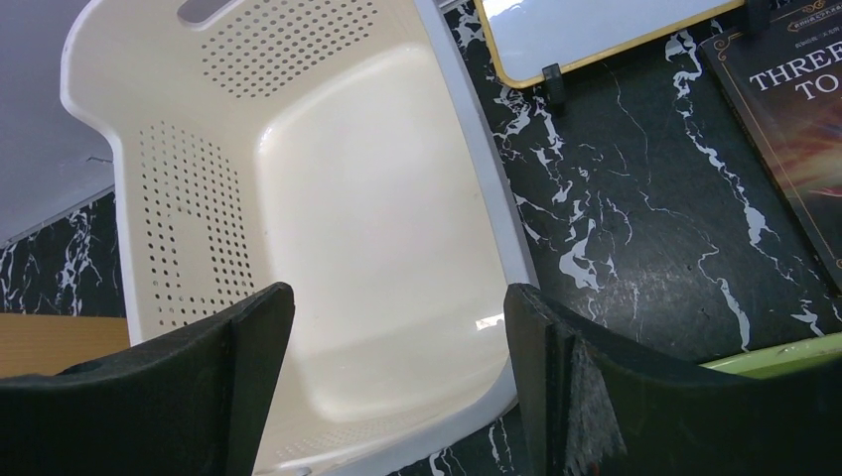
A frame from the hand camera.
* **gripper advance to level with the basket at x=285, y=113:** 33.6 centimetres
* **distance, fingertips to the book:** 34.8 centimetres
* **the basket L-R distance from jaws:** Left by 13.7 centimetres
